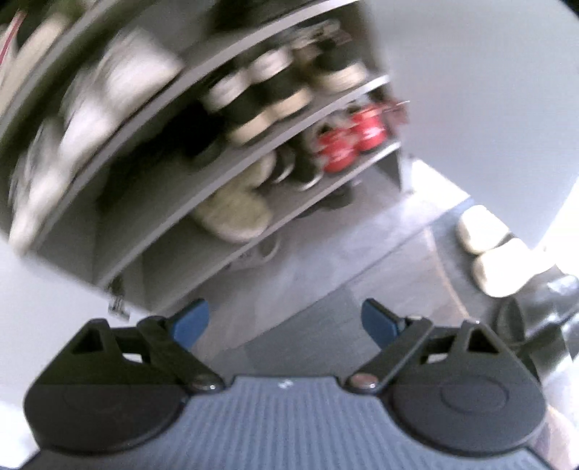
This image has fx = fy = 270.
measured distance the grey open shoe rack seen at (231,169) to the pale olive slipper seen at (235,213) (inches) = 4.7
pixel (251,225) vs the grey open shoe rack seen at (231,169) farther = pixel (251,225)
the pale olive slipper seen at (235,213) depth value (inches) = 23.3
deeper of pixel (429,137) and pixel (321,308) = pixel (321,308)
pixel (270,315) compared to pixel (366,409), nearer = pixel (366,409)
true distance pixel (429,137) to pixel (251,225) (inches) = 16.5
pixel (379,134) vs pixel (402,40) nearer camera = pixel (402,40)
